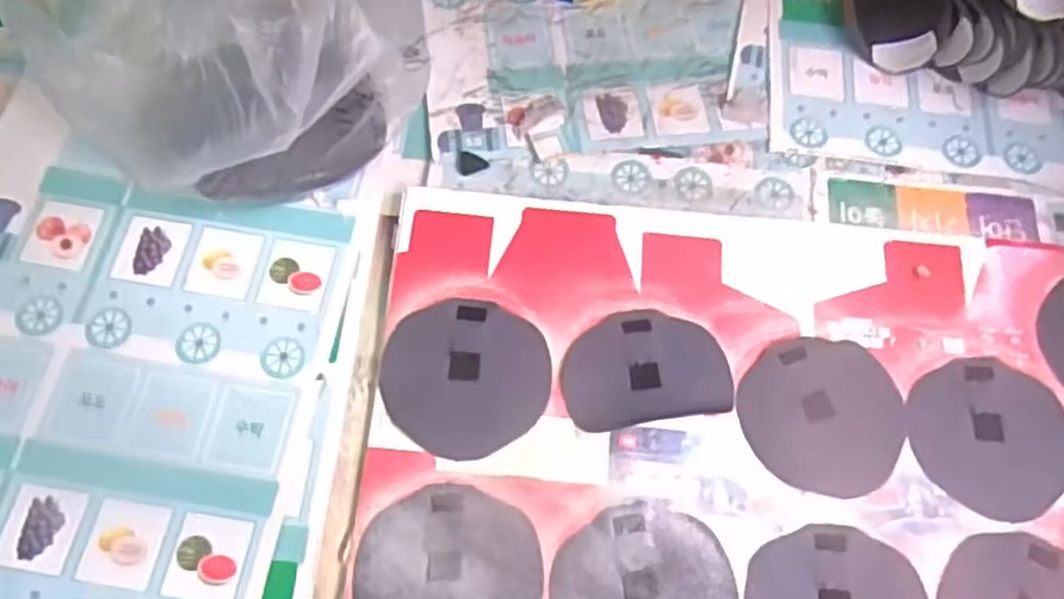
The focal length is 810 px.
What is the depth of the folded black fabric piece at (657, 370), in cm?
73.0
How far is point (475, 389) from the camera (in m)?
0.716
